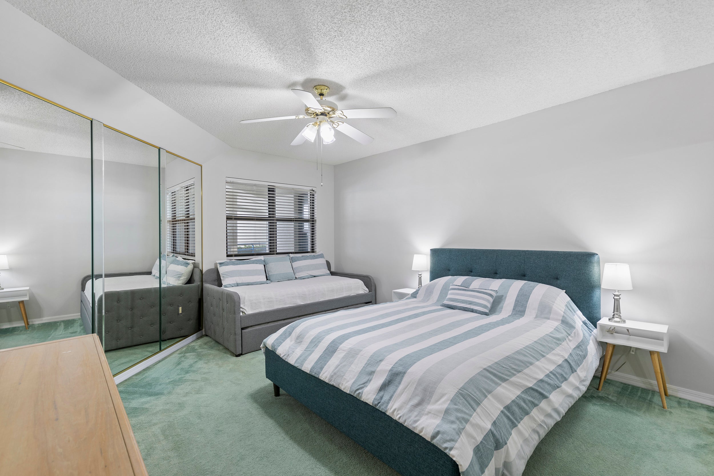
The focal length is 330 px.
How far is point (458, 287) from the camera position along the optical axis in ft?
10.2

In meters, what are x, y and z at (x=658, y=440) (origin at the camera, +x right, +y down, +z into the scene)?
(1.83, 1.23, 1.99)

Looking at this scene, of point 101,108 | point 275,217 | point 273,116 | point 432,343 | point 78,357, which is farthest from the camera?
point 275,217

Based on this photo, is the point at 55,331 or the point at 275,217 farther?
the point at 275,217

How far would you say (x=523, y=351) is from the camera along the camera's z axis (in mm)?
1957

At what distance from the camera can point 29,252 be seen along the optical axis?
2.10 meters

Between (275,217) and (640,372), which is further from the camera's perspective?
(275,217)

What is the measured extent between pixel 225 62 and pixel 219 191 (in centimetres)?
242

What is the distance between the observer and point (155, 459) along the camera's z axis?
6.08 ft

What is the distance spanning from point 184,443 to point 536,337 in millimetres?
2321

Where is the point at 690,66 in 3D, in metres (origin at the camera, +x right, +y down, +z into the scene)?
(2.44, -1.25, 2.40)

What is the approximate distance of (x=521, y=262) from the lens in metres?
3.26

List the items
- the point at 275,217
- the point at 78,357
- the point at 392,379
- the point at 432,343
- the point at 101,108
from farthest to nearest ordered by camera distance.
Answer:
1. the point at 275,217
2. the point at 101,108
3. the point at 432,343
4. the point at 392,379
5. the point at 78,357

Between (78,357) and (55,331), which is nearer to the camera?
(78,357)

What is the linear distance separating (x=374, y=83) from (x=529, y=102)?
4.96 feet

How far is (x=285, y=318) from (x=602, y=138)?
3.56m

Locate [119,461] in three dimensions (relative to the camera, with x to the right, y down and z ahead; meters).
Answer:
(-0.48, 0.45, 0.67)

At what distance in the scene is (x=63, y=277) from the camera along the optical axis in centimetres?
232

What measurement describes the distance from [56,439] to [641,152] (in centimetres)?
372

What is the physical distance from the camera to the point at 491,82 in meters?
2.58

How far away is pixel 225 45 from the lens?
2014 mm

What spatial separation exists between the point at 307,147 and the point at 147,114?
1986mm

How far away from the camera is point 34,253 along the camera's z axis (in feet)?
6.97
